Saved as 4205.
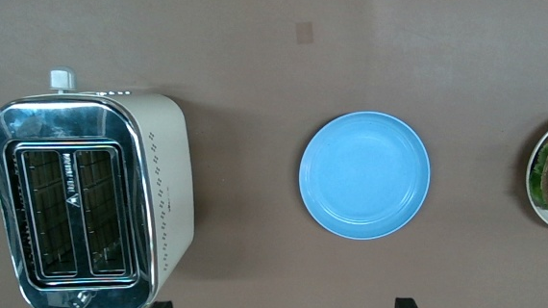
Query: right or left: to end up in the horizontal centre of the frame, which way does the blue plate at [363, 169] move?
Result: Left.
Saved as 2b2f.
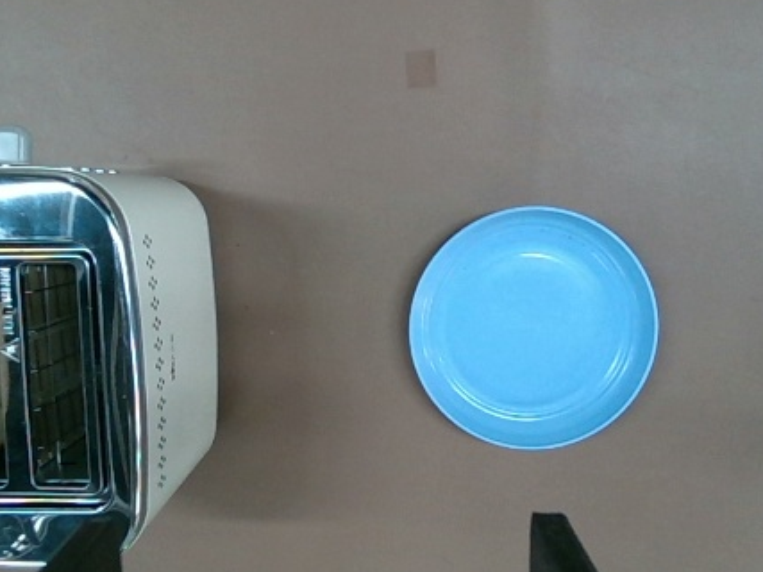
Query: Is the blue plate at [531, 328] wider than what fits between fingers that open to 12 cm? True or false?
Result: True.
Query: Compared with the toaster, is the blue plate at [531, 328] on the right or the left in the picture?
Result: Right.
